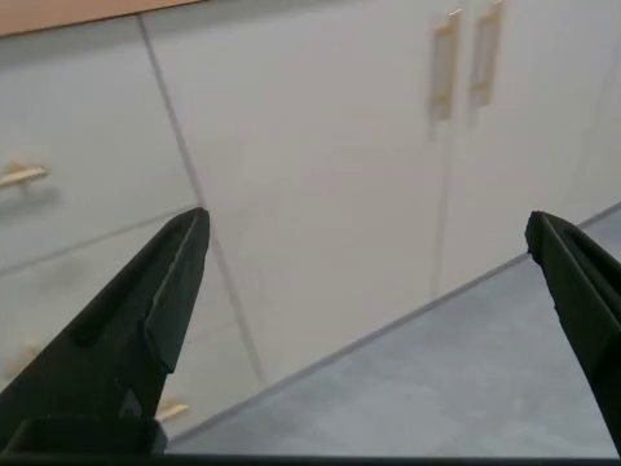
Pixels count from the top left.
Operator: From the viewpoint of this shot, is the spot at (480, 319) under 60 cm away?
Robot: No
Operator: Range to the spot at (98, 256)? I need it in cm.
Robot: 54.9 cm
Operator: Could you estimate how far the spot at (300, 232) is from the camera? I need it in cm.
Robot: 69.5 cm
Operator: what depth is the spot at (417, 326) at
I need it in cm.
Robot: 107.6 cm
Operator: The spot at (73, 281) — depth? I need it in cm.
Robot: 54.8 cm
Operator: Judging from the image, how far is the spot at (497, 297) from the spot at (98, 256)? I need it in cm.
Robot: 97.1 cm
